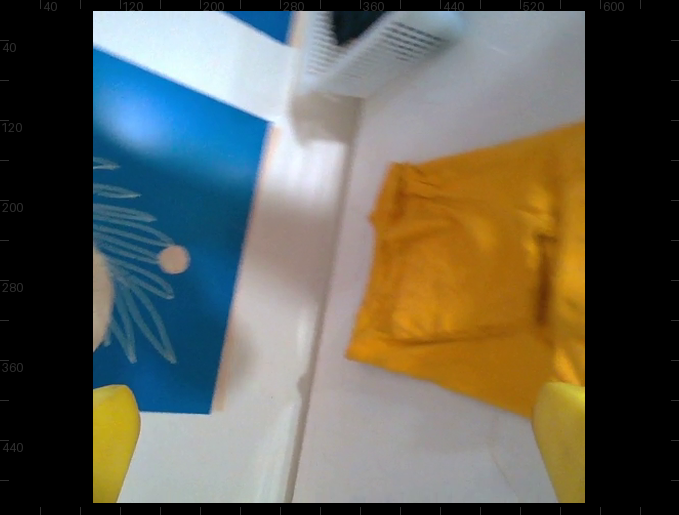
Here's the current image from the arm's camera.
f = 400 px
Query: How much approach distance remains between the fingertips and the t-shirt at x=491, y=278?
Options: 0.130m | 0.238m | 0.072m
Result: 0.238m
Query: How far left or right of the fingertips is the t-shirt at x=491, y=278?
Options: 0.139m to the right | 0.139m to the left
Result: 0.139m to the right
